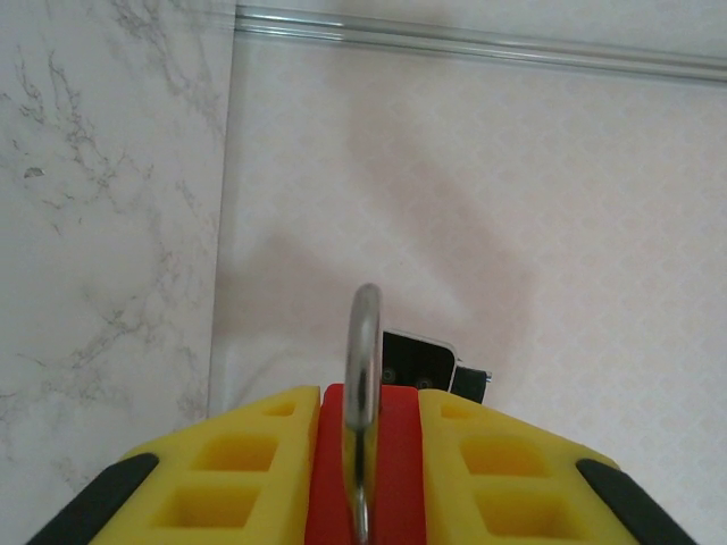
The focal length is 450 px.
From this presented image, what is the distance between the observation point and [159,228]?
1.285ft

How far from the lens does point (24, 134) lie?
0.674 feet

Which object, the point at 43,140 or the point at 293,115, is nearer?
the point at 43,140

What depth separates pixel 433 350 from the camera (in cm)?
21.5

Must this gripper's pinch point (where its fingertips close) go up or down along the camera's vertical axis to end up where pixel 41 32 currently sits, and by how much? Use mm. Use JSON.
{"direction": "up", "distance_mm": 146}

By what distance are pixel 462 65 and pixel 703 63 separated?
1.375ft

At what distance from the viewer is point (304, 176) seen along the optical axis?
0.70 m

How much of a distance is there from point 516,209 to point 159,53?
0.57 meters

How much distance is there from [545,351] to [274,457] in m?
0.74

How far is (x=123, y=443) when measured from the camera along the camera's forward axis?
1.101 ft

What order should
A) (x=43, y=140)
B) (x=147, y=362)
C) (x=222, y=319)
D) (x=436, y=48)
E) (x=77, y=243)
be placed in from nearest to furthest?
(x=43, y=140) < (x=77, y=243) < (x=147, y=362) < (x=222, y=319) < (x=436, y=48)

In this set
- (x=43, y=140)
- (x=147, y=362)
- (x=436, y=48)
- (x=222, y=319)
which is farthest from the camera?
(x=436, y=48)

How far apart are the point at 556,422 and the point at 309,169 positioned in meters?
0.58

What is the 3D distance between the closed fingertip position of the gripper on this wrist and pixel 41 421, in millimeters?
222

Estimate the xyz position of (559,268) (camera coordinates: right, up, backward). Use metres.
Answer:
(0.330, 0.004, -0.742)

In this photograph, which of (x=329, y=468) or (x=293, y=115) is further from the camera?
(x=293, y=115)

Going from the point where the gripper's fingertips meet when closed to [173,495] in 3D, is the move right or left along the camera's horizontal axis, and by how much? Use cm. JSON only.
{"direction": "left", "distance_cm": 2.7}

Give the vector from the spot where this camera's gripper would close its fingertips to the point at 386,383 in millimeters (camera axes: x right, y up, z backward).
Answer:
(11, -24, -118)

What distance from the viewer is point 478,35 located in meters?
0.72

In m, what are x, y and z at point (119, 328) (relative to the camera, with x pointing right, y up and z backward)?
(-0.176, -0.042, -0.320)

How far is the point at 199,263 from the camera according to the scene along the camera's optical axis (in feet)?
1.76

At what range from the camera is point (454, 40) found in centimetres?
72.1

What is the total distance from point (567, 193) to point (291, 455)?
2.588 feet

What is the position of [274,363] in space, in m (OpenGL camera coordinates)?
(-0.134, -0.143, -0.680)

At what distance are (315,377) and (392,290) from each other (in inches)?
7.14

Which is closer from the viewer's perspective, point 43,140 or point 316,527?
point 316,527

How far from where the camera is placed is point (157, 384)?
1.334ft
